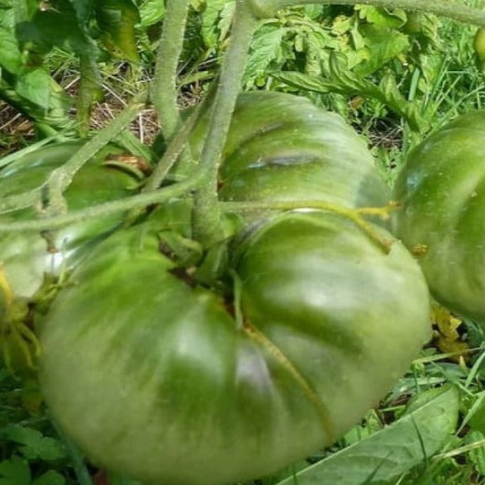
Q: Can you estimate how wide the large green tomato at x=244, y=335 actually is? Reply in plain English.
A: The large green tomato at x=244, y=335 is roughly 12.4cm across.
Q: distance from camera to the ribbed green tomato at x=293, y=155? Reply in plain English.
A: The scene depth at the ribbed green tomato at x=293, y=155 is 61.0cm.
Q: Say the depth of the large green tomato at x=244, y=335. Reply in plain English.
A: From the lens, the large green tomato at x=244, y=335 is about 53.8cm away.
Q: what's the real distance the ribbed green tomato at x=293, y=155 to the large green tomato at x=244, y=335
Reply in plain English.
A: The segment joining the ribbed green tomato at x=293, y=155 and the large green tomato at x=244, y=335 has a length of 9.5cm.
